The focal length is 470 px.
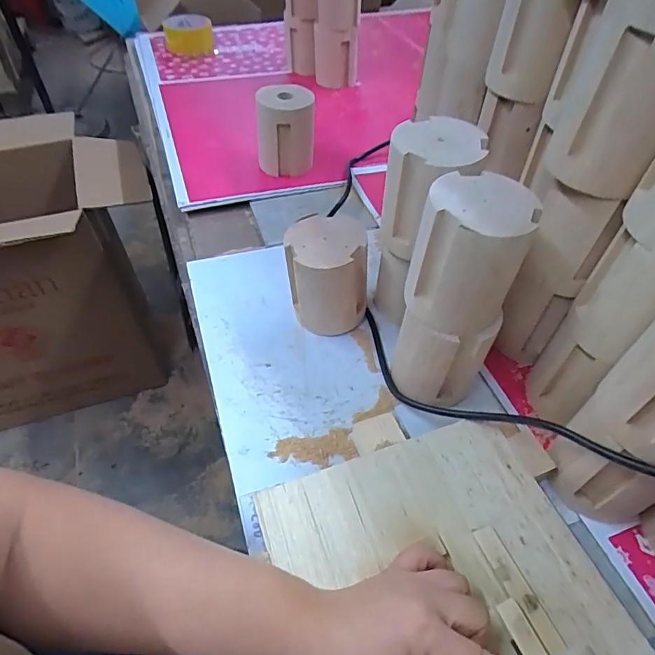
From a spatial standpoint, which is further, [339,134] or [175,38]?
[175,38]

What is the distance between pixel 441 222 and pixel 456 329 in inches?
3.60

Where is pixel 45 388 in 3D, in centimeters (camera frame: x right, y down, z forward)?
(-66.3, 14.4, 109.2)

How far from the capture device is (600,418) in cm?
32.8

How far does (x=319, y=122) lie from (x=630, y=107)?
0.583 meters

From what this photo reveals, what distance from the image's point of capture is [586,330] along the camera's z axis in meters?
0.368

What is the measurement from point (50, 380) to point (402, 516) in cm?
101.2

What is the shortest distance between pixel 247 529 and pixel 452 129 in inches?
14.26

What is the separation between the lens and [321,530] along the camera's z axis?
0.334 meters

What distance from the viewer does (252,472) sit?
0.395 metres

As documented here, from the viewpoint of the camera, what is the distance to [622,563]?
35.9 centimetres

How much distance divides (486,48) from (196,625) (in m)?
0.552

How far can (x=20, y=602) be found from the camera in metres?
0.232

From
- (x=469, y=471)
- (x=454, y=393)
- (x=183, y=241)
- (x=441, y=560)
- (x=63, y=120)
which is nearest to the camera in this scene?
(x=441, y=560)

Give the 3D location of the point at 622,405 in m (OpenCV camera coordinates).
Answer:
(0.192, 0.051, 0.303)

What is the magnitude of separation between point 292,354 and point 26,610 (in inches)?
11.56

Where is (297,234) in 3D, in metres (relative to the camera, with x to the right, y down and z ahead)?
(-0.029, -0.090, 0.449)

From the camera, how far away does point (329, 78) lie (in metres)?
0.947

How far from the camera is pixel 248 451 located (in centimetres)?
40.2

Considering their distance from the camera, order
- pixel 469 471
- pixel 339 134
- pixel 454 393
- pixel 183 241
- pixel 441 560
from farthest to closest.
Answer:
pixel 339 134
pixel 183 241
pixel 454 393
pixel 469 471
pixel 441 560

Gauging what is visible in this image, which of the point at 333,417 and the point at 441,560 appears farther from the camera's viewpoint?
the point at 333,417

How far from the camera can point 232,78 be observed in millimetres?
963

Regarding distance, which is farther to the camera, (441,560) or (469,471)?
(469,471)
